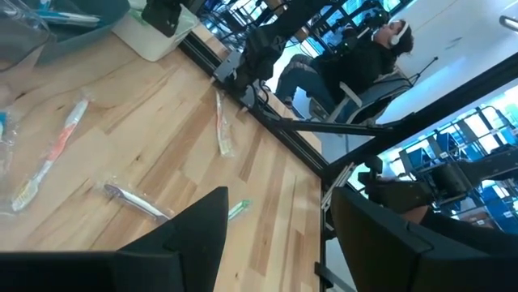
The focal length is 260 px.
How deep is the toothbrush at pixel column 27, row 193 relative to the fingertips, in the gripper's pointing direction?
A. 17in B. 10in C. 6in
C.
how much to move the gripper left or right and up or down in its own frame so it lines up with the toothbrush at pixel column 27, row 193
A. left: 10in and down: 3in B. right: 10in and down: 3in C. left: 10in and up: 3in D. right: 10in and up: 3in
A.
